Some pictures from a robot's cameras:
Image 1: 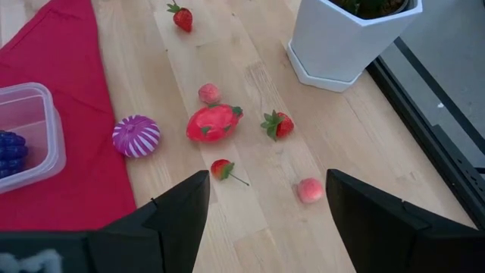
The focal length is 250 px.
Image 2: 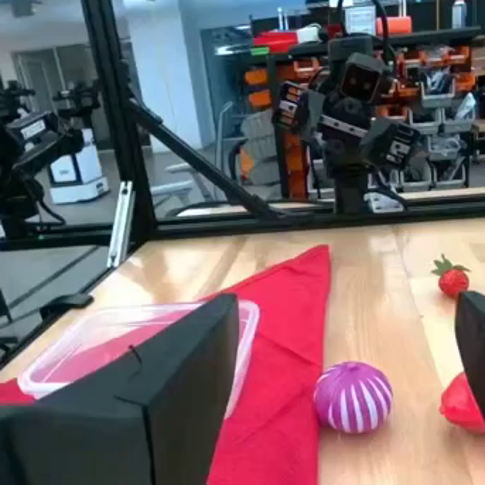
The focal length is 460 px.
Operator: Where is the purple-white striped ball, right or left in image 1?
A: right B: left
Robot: B: left
